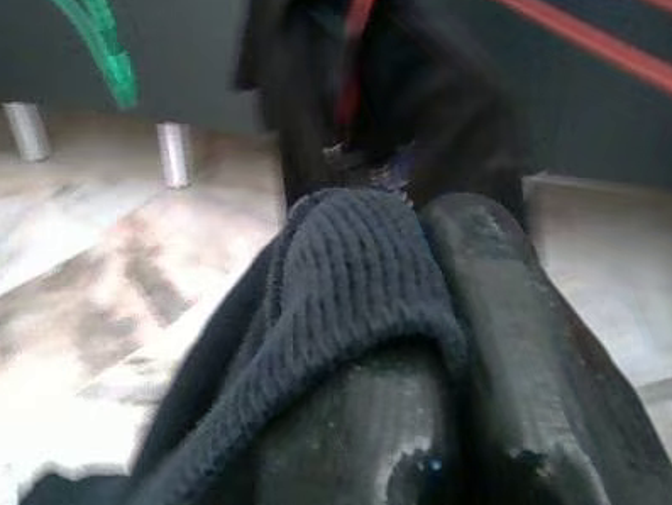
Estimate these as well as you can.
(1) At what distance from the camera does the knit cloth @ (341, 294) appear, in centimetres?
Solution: 6.4 centimetres.
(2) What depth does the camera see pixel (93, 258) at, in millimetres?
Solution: Roughly 1307 millimetres from the viewpoint.
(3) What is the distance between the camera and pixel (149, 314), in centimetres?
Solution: 119.4 centimetres, roughly.
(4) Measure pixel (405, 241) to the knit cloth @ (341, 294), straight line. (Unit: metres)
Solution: I get 0.010 metres.
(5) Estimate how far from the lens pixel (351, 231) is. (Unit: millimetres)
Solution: Maybe 71 millimetres.
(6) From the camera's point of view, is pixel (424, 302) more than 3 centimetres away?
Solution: Yes
